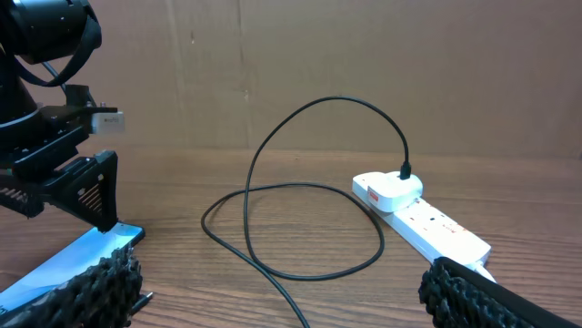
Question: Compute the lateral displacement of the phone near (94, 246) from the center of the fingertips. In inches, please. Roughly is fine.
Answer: Left 10 inches.

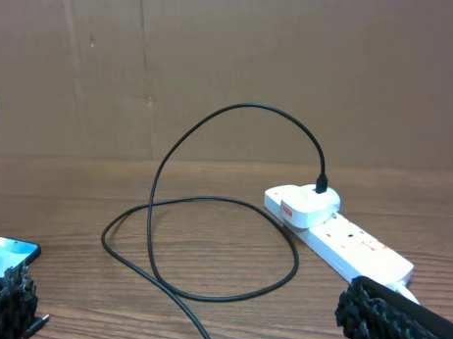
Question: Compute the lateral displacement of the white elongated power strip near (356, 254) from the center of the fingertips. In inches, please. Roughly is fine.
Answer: Right 7 inches.

